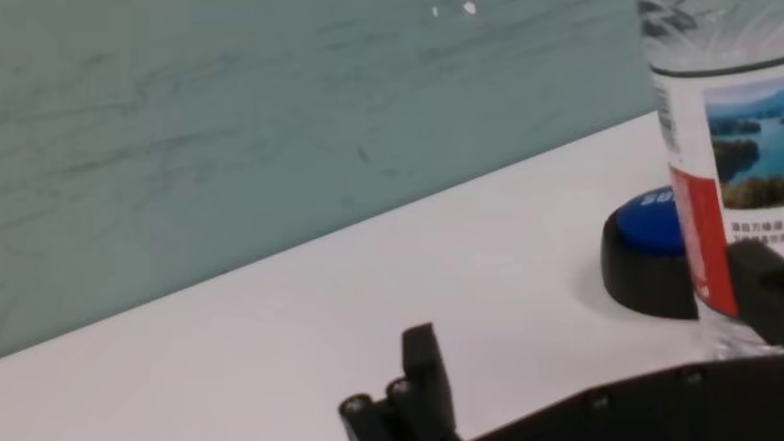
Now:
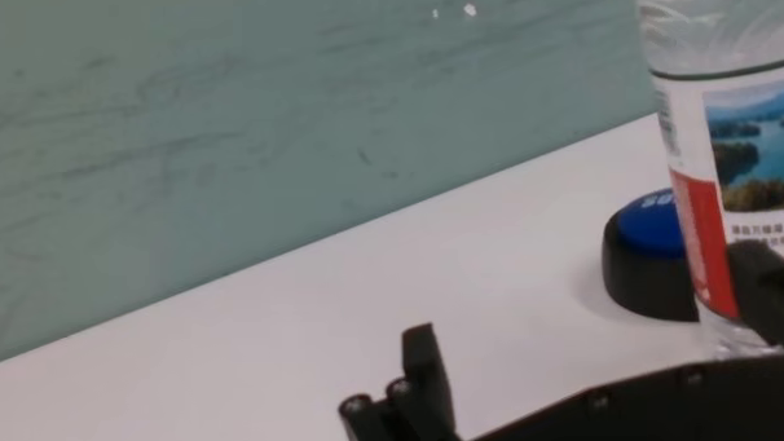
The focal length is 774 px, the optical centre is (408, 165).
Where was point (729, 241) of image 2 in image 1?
[728, 239]
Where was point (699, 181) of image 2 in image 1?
[698, 178]
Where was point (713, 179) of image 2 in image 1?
[713, 176]
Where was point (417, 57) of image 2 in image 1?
[416, 55]
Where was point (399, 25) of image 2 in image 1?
[398, 23]
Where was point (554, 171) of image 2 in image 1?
[553, 169]
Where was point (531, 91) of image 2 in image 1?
[530, 89]
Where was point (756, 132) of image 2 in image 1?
[756, 129]
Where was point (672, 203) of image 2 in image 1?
[671, 201]
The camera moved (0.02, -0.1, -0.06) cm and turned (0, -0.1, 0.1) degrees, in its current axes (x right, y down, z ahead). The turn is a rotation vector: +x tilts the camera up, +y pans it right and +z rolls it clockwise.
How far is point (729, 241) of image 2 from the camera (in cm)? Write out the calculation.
Same point in image 1: (728, 239)
Lens distortion: small
Corrected for the turn = (728, 239) rotated by (0, 0.1, -0.1) degrees = (730, 238)
Parallax in y = 238 - 241 = -3 px, too small to triangulate
Depth by eye: about 26.0 cm
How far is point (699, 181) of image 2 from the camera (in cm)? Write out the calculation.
Same point in image 1: (698, 178)
Lens distortion: small
Corrected for the turn = (698, 178) rotated by (0, 0.1, -0.1) degrees = (700, 178)
Parallax in y = 178 - 181 = -3 px, too small to triangulate
Depth by eye: about 25.9 cm
